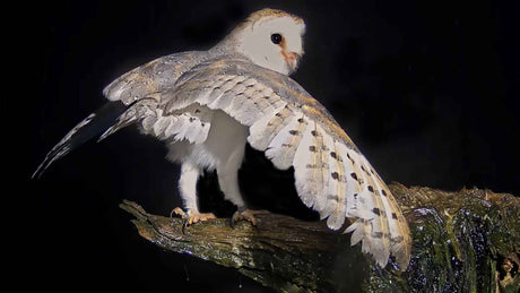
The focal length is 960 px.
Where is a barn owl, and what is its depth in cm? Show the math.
Location: (253, 118)
Endpoints: (124, 74), (406, 223)
Apparent span = sqrt((406 - 124)**2 + (223 - 74)**2) = 319 px
Physical span ~ 36.0 cm
Distance = focal length * physical span / apparent span = 960 * 36.0 / 319 = 108.3 cm
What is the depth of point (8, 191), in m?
1.514
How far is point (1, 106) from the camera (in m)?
1.512
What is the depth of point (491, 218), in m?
1.152
